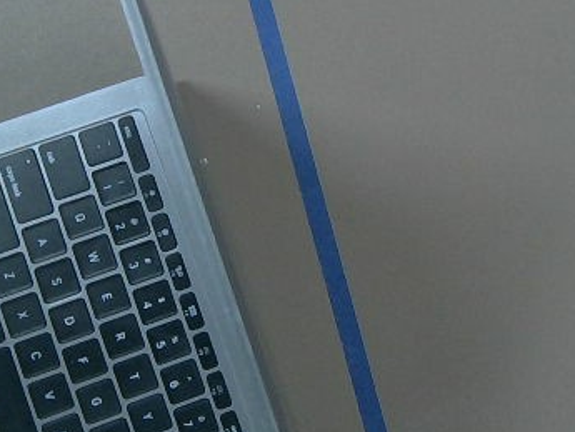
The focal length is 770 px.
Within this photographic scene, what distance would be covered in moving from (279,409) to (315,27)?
18.3 centimetres

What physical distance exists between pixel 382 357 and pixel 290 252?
0.067 m

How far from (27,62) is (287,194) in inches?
5.42

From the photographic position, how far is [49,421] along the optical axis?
369 millimetres

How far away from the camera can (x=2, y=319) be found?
370 mm

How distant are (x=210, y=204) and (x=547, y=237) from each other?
0.163 meters

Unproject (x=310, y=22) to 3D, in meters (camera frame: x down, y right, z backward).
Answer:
(-0.094, 0.011, -0.372)

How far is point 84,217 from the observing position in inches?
14.47

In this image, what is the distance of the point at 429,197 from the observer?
1.215 feet

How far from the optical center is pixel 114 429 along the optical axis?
368 millimetres

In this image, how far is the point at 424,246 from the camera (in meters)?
0.371

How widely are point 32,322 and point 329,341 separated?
5.29 inches

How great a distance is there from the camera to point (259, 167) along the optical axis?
1.230 ft

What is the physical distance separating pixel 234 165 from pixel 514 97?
0.140 m

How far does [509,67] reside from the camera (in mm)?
366

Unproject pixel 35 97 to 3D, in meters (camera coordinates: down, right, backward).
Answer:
(-0.056, -0.118, -0.379)

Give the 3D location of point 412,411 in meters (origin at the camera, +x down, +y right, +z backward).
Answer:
(0.093, 0.060, -0.373)

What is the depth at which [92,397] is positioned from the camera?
368mm
